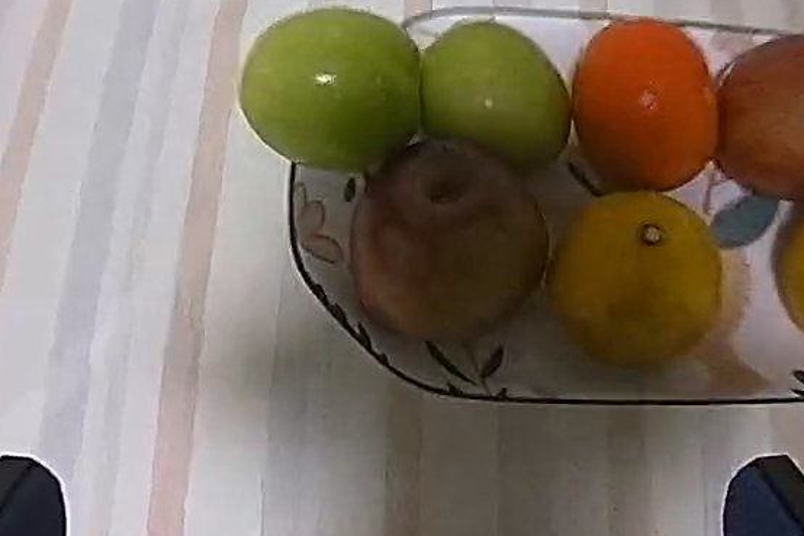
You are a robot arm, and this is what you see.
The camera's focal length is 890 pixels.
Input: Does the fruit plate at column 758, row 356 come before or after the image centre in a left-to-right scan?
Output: After.
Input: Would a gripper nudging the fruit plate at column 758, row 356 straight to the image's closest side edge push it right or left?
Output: Right.
